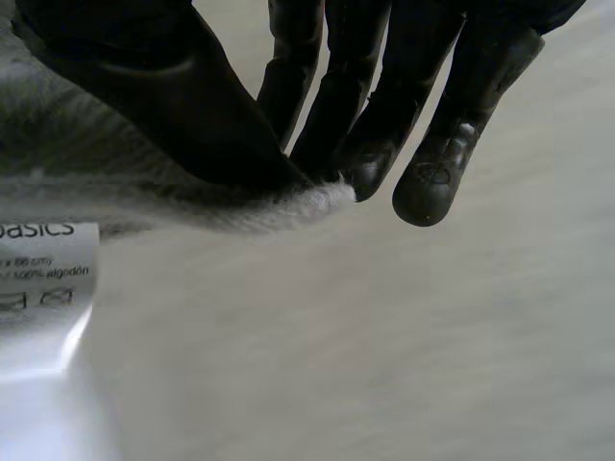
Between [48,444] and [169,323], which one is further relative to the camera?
[169,323]

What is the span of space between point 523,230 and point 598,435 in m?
0.294

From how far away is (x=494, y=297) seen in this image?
21.07 inches

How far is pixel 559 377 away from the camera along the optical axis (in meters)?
0.523

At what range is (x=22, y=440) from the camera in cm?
41.4

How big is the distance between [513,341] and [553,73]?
40.2 centimetres

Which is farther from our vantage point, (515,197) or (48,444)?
(515,197)

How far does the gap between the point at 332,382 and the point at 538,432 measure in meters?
0.290

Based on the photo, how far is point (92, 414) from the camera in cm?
52.9

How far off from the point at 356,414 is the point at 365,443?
4.1cm

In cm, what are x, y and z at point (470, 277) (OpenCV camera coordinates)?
(23.7, 7.1, 53.9)

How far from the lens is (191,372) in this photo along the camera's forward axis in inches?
21.13

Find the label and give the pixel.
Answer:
[43,260]

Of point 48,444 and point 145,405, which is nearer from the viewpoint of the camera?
point 48,444

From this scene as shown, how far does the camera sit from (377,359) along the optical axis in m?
0.531

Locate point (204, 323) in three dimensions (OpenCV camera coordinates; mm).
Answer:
(-144, 138, 543)

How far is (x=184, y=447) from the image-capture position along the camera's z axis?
1.726ft

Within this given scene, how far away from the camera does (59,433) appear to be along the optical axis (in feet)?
1.515
